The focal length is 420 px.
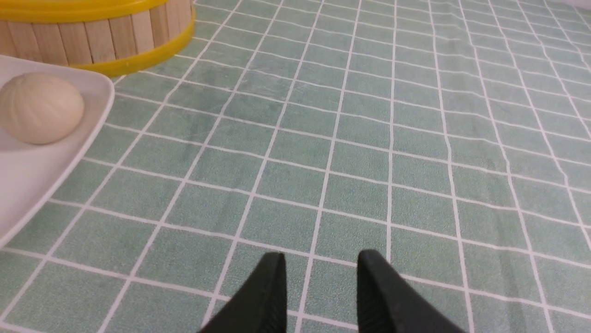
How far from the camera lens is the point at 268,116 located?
0.36 metres

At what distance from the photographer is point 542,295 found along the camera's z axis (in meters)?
0.26

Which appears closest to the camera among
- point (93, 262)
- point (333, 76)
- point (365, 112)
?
point (93, 262)

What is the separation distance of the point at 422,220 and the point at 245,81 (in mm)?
209

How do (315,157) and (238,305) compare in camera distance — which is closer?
(238,305)

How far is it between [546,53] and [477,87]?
6.18 inches

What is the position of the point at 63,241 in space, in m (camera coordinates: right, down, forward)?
(-0.141, 0.039, 0.247)

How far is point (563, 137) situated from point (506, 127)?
54 millimetres

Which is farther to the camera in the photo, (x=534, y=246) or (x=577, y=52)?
(x=577, y=52)

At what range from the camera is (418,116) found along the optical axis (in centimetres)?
39.1

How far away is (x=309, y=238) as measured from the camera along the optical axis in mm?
272

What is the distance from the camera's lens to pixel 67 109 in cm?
28.6

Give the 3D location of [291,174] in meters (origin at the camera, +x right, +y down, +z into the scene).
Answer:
(-0.010, 0.000, 0.313)

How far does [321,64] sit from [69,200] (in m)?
0.27

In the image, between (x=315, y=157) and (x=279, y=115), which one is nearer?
(x=315, y=157)

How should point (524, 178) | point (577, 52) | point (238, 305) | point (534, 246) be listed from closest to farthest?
1. point (238, 305)
2. point (534, 246)
3. point (524, 178)
4. point (577, 52)

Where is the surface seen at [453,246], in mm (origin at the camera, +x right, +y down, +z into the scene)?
(100, 49, 282)

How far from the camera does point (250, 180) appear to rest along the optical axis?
30.3cm

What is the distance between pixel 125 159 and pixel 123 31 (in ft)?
0.40

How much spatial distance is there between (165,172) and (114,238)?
0.06 m

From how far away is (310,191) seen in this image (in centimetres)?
30.3

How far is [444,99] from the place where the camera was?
0.42m

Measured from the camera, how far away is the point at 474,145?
0.37 m
